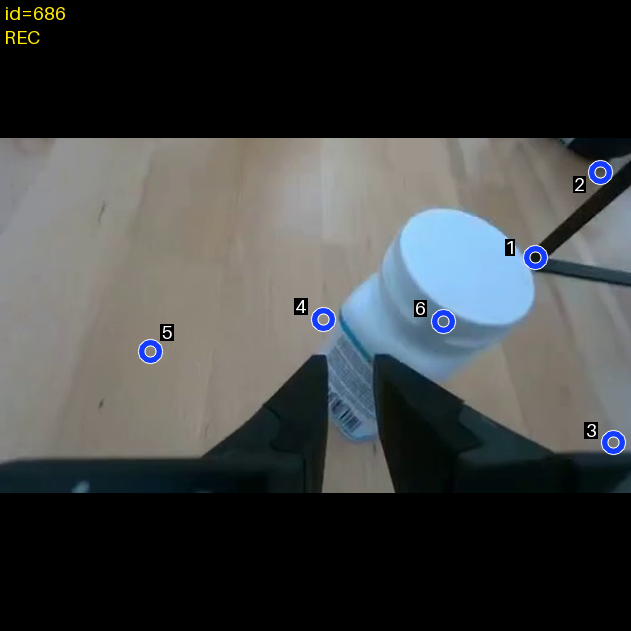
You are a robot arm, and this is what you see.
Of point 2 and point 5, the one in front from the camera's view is point 5.
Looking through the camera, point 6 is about 9.4 centimeters away.
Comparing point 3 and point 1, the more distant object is point 1.
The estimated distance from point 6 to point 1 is 17.9 centimeters.
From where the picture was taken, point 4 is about 18.4 centimeters away.
